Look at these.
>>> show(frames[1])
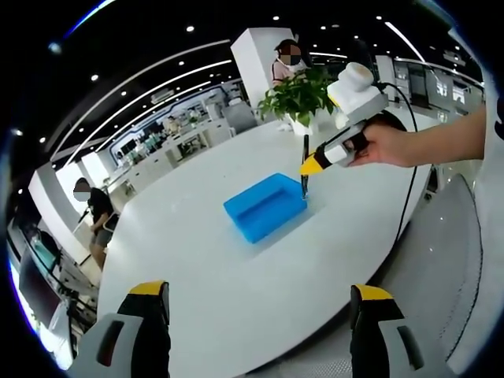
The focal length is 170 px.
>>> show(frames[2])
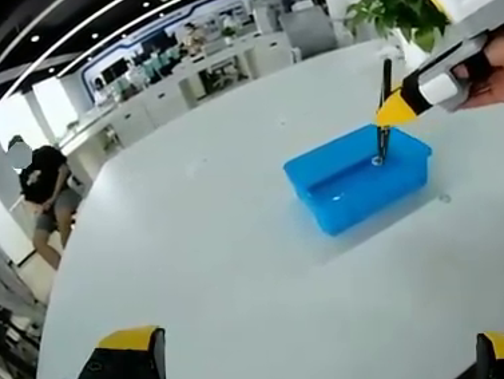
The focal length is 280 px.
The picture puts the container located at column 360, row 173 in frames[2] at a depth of 0.394 m.
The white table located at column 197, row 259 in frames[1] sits 0.356 m from the camera.
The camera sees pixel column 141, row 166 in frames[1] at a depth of 2.062 m.
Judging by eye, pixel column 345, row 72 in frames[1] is 0.138 m from the camera.
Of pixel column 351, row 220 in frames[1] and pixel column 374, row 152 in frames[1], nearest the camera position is pixel column 374, row 152 in frames[1].
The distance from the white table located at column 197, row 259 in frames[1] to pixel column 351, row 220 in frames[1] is 0.356 m.
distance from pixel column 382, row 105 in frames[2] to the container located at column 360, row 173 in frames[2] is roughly 0.165 m
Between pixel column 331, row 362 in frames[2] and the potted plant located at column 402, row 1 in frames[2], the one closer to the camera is pixel column 331, row 362 in frames[2].
